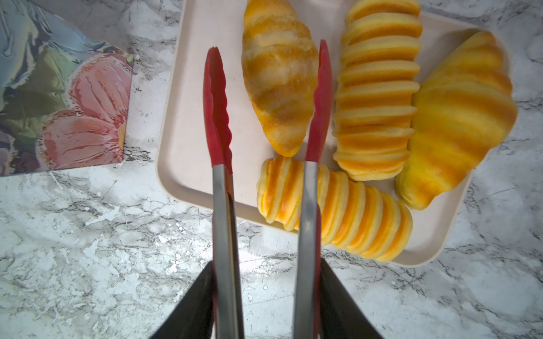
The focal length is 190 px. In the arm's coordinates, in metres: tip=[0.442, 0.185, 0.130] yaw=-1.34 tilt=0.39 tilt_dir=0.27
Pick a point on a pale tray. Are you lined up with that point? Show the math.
Pale tray: at (212, 19)
Going straight down, the gripper lands at: (267, 216)
Error right in the picture ≈ -0.056 m
Error up in the picture ≈ 0.177 m
Picture right, in the arm's axes = (cos(yaw), sin(yaw)) = (cos(-1.34), sin(-1.34)) = (0.229, -0.973)
Picture up, in the arm's axes = (-sin(yaw), cos(yaw)) = (0.973, 0.229)
Move = error right × picture right + error up × picture up = -0.056 × (0.229, -0.973) + 0.177 × (0.973, 0.229) = (0.159, 0.095) m
Goal = tip + move = (0.442, 0.185) + (0.159, 0.095) = (0.601, 0.280) m
Distance to move = √(0.159² + 0.095²) = 0.185 m
Lined up (within 0.02 m)? 0.185 ≥ 0.02, so no
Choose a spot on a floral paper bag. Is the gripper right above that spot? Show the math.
Floral paper bag: at (66, 74)
Going straight down, the gripper lands at: (267, 216)
Error right in the picture ≈ -0.153 m
Error up in the picture ≈ 0.109 m
Picture right, in the arm's axes = (cos(yaw), sin(yaw)) = (cos(-1.34), sin(-1.34)) = (0.229, -0.973)
Picture up, in the arm's axes = (-sin(yaw), cos(yaw)) = (0.973, 0.229)
Move = error right × picture right + error up × picture up = -0.153 × (0.229, -0.973) + 0.109 × (0.973, 0.229) = (0.071, 0.174) m
Goal = tip + move = (0.442, 0.185) + (0.071, 0.174) = (0.513, 0.359) m
Distance to move = √(0.071² + 0.174²) = 0.188 m
Lined up (within 0.02 m)? 0.188 ≥ 0.02, so no
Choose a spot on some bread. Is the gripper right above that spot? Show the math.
Bread: at (374, 113)
Going straight down, the gripper lands at: (267, 216)
Error right in the picture ≈ 0.087 m
Error up in the picture ≈ 0.084 m
Picture right, in the arm's axes = (cos(yaw), sin(yaw)) = (cos(-1.34), sin(-1.34)) = (0.229, -0.973)
Picture up, in the arm's axes = (-sin(yaw), cos(yaw)) = (0.973, 0.229)
Move = error right × picture right + error up × picture up = 0.087 × (0.229, -0.973) + 0.084 × (0.973, 0.229) = (0.102, -0.065) m
Goal = tip + move = (0.442, 0.185) + (0.102, -0.065) = (0.544, 0.120) m
Distance to move = √(0.102² + (-0.065)²) = 0.121 m
Lined up (within 0.02 m)? 0.121 ≥ 0.02, so no
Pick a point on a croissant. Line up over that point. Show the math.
Croissant: at (280, 55)
Going straight down, the gripper lands at: (267, 216)
Error right in the picture ≈ 0.009 m
Error up in the picture ≈ 0.123 m
Picture right, in the arm's axes = (cos(yaw), sin(yaw)) = (cos(-1.34), sin(-1.34)) = (0.229, -0.973)
Picture up, in the arm's axes = (-sin(yaw), cos(yaw)) = (0.973, 0.229)
Move = error right × picture right + error up × picture up = 0.009 × (0.229, -0.973) + 0.123 × (0.973, 0.229) = (0.122, 0.019) m
Goal = tip + move = (0.442, 0.185) + (0.122, 0.019) = (0.564, 0.204) m
Distance to move = √(0.122² + 0.019²) = 0.123 m
Lined up to begin with (within 0.02 m)? 0.123 ≥ 0.02, so no
